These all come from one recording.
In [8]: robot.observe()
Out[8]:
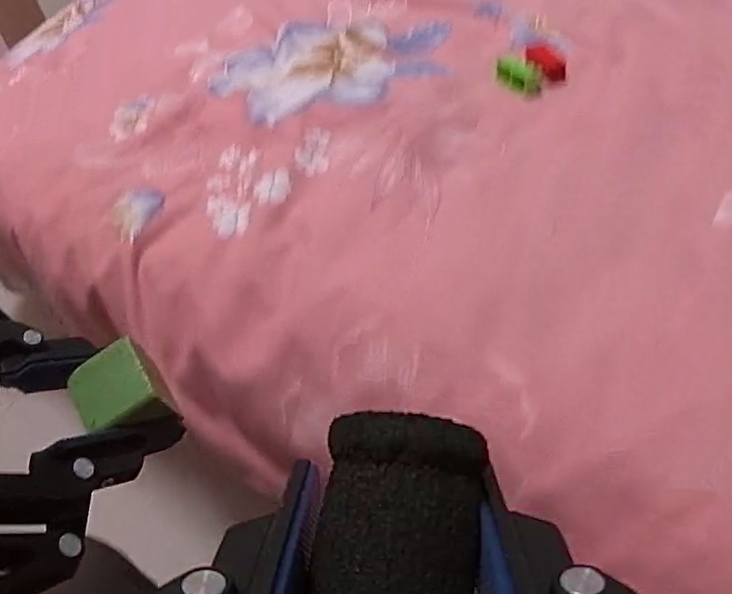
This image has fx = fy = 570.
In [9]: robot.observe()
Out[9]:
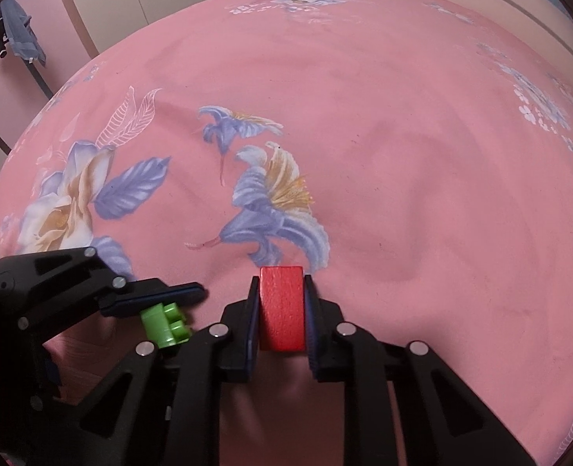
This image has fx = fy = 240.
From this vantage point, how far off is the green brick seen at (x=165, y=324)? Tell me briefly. Around 9.7 cm.
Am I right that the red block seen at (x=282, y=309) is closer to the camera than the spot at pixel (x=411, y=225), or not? Yes
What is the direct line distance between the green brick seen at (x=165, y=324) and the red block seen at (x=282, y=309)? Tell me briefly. About 5.6 cm apart.
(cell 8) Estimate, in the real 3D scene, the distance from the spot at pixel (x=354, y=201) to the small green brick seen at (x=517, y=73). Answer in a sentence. My estimate is 20.1 cm.
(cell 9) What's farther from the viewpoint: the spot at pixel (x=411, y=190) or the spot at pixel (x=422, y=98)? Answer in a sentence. The spot at pixel (x=422, y=98) is more distant.
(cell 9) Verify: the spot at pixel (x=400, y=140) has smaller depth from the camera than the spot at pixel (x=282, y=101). Yes
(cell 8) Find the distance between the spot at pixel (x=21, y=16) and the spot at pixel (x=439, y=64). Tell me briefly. approx 196.7 cm
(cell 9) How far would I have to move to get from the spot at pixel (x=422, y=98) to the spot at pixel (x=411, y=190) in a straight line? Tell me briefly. Best guess: 11.8 cm.
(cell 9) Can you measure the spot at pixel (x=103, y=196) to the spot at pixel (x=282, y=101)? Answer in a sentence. I'd say 16.5 cm.
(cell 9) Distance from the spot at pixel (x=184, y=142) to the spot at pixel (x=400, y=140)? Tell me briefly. Around 15.6 cm.
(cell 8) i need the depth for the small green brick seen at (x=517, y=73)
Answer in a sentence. I'd say 45.6 cm.
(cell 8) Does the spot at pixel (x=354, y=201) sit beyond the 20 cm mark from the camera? Yes
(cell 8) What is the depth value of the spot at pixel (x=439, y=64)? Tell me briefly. 49.8 cm or so.
